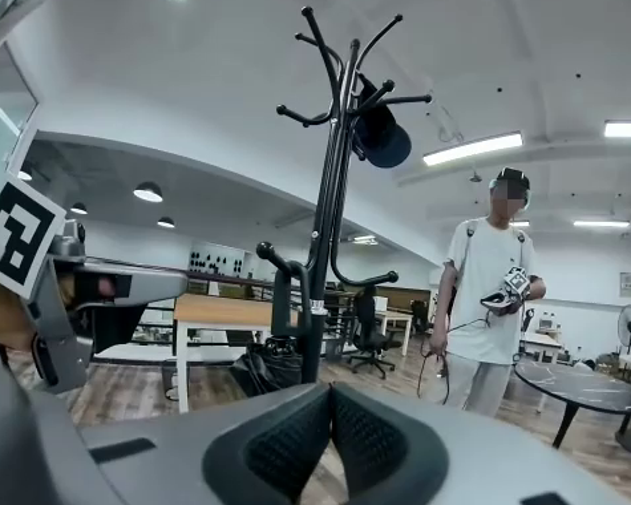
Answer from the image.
(1) How far from the camera would you say the rack located at (x=331, y=192) is? Answer in centimetres. Answer in JSON.
Solution: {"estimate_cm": 37}
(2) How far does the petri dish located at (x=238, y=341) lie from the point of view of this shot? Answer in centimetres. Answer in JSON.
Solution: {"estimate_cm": null}
(3) Which is more close to camera, point (x=391, y=364) or point (x=384, y=235)? Answer in JSON.
Solution: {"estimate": "point (x=391, y=364)"}
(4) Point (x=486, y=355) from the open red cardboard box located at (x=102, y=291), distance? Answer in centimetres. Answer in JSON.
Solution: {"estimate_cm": null}
(5) So how far away from us is point (x=470, y=162) in this picture? Answer in centimetres. Answer in JSON.
Solution: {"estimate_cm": 272}
